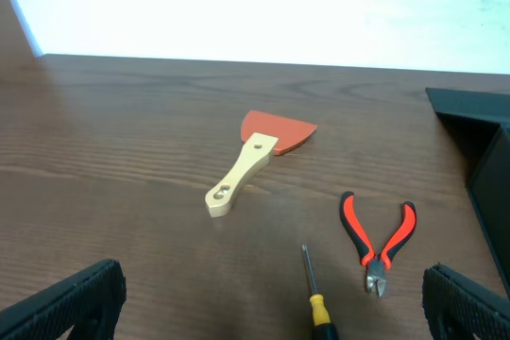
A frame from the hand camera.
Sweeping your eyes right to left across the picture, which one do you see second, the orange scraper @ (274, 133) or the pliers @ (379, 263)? the orange scraper
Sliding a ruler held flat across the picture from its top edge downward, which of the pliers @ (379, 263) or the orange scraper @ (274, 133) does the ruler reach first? the orange scraper
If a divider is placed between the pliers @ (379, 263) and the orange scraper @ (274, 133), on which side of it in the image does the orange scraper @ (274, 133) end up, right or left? left
